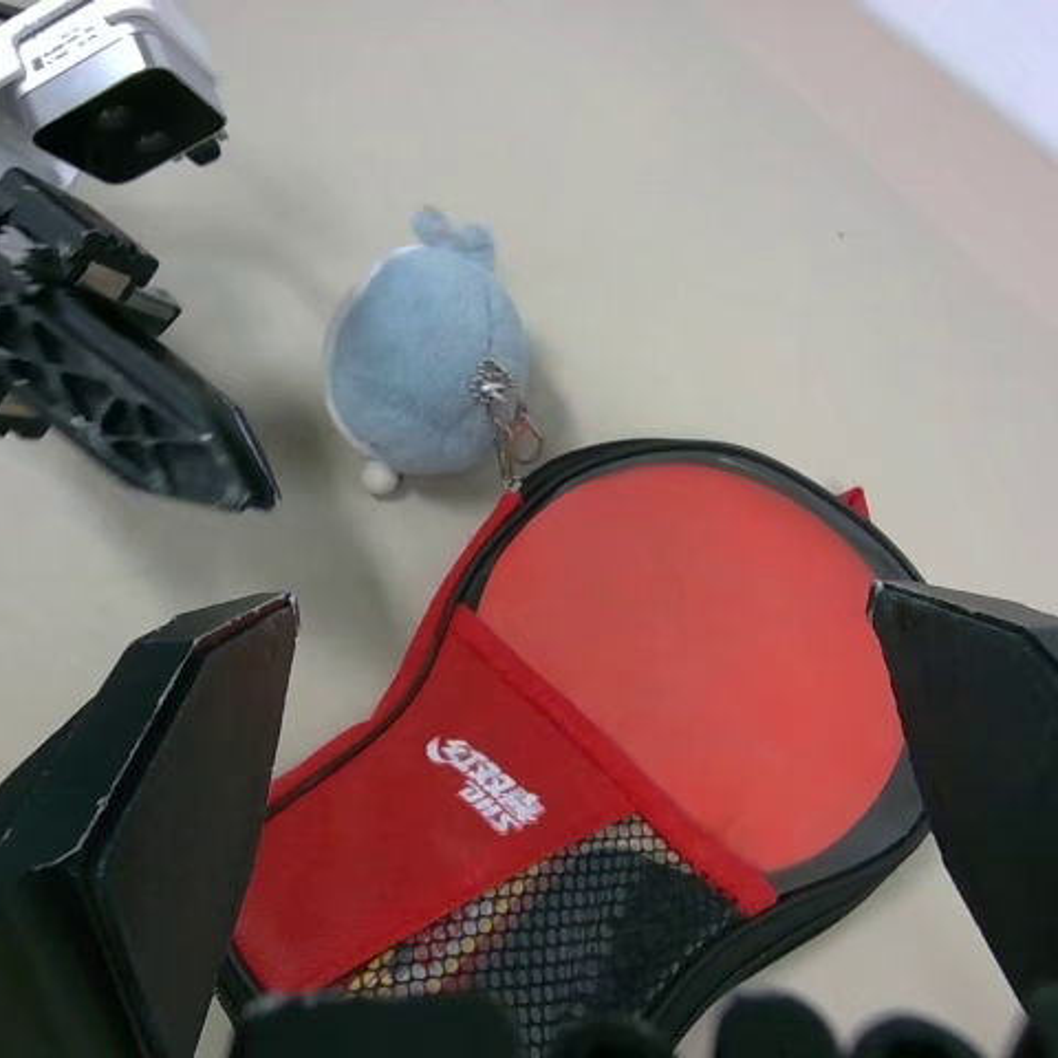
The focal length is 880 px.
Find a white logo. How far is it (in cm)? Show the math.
Location: (505, 805)
Edge pixels: (436, 738), (528, 824)
Size in pixels = √((528 − 436)² + (824 − 738)²) = 126 px
Actual size ≈ 3.5 cm
Depth = focal length × actual size / size in pixels = 880 × 3.5 / 126 = 24.4 cm
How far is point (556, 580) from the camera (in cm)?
29.8
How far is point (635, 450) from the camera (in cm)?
33.7
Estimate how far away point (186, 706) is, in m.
0.07
